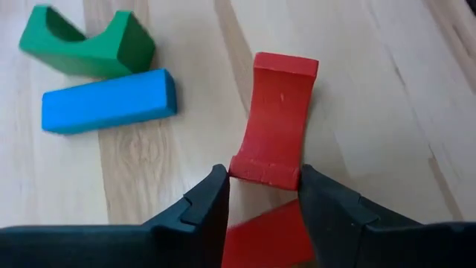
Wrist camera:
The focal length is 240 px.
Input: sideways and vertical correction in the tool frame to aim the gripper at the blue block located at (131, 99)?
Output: Left by 7.0 cm; up by 2.9 cm.
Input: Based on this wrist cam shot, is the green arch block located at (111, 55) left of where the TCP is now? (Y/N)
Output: Y.
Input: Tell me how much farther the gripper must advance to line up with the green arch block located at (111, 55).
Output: 3.3 cm.
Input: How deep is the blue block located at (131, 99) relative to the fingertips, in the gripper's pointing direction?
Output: 3.4 cm.
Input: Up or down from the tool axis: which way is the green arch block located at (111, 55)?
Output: Up.
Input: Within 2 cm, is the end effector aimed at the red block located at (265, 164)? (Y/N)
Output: Y.
